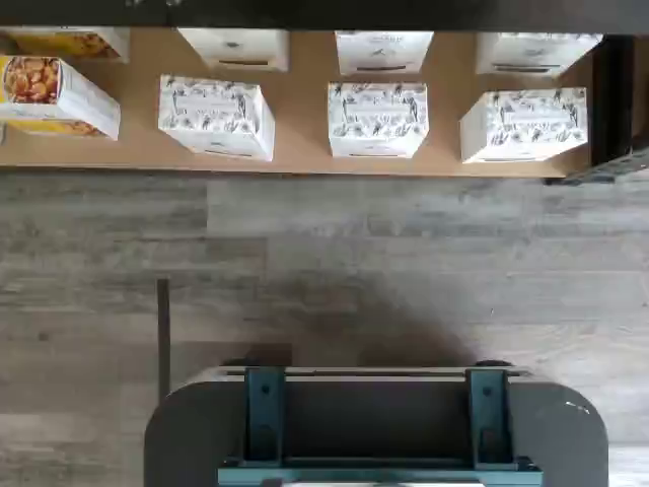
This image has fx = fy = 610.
### At what distance from the camera does the spot at pixel (123, 89) appear, in centimetres? Reply in plain English.
Maybe 91.3 cm.

### farther from camera: the spot at pixel (573, 322) or the spot at pixel (377, 117)? Reply in plain English.
The spot at pixel (573, 322) is farther.

### Checking: how far is the spot at pixel (187, 258) from my camera right now, in centimetres? Reply in plain English.
The camera is 99.8 cm from the spot at pixel (187, 258).

### Distance of the spot at pixel (261, 77) from the lens, in centimetres? Reply in plain English.
Its depth is about 91.1 cm.

### Is the spot at pixel (510, 319) less than 40 cm out from the lens? Answer yes or no.
no

### Please verify whether the lens is less than 69 cm from the spot at pixel (75, 390). Answer yes or no.
no

